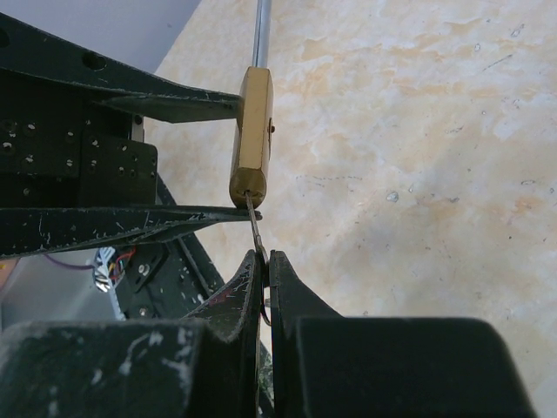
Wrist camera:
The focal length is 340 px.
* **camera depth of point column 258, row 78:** 137 mm
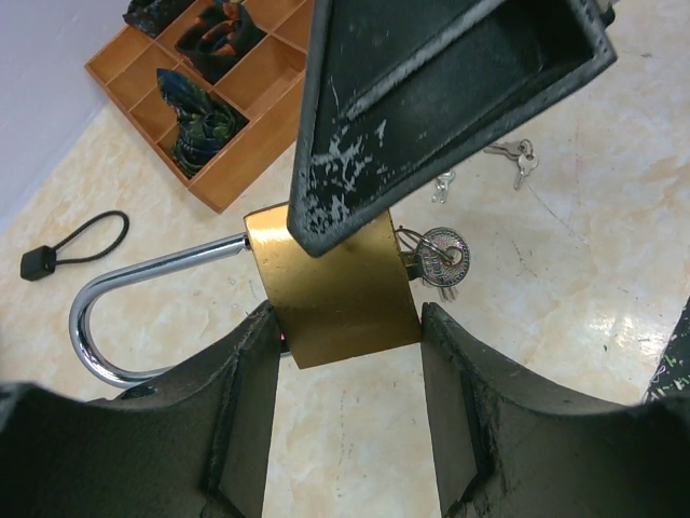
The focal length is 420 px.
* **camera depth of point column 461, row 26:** 87 mm
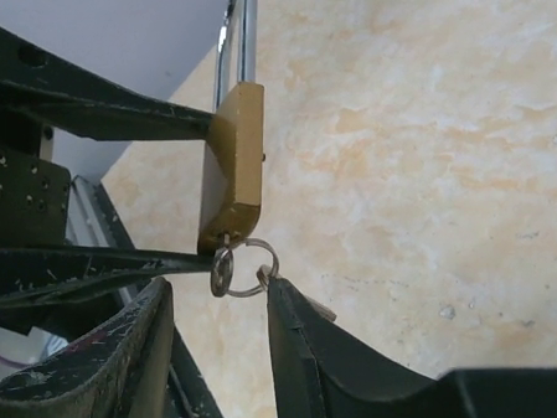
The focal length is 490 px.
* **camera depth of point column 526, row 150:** 326 mm
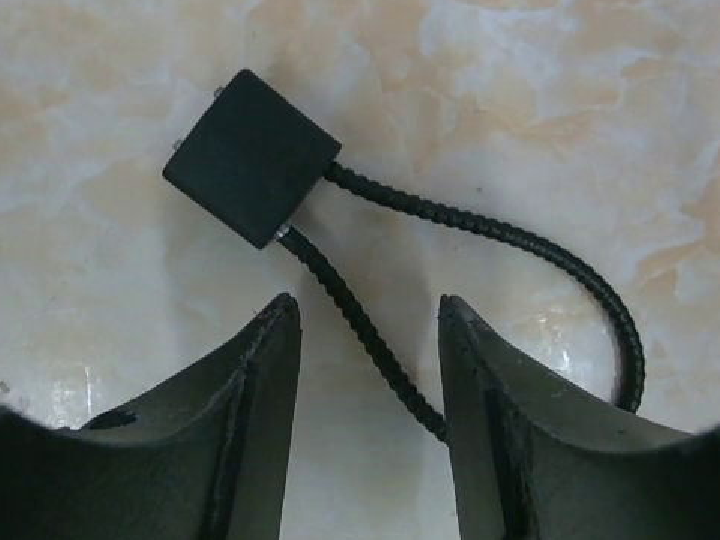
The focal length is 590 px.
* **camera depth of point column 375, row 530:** 161 mm
